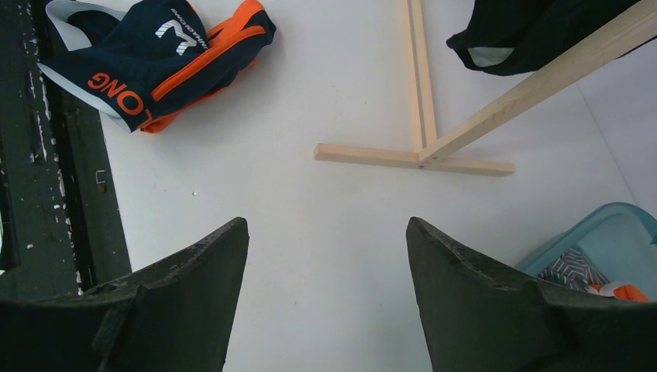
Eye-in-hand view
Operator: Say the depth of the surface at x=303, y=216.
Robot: ~37.1 centimetres.
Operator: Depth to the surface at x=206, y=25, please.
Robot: ~40.0 centimetres.
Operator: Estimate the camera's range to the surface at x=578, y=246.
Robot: ~46.6 centimetres.
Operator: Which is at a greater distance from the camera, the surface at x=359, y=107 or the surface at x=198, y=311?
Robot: The surface at x=359, y=107.
